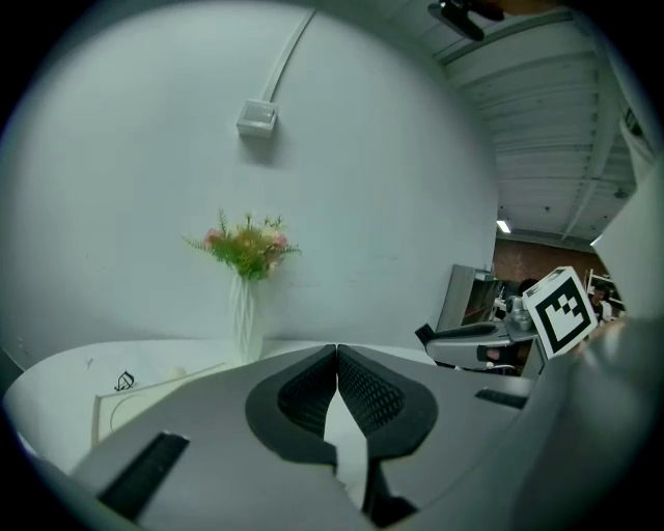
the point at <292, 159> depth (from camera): 35 cm
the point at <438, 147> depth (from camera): 57 cm
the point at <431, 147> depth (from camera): 55 cm
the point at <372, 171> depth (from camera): 46 cm
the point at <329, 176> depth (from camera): 40 cm
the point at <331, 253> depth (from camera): 45 cm
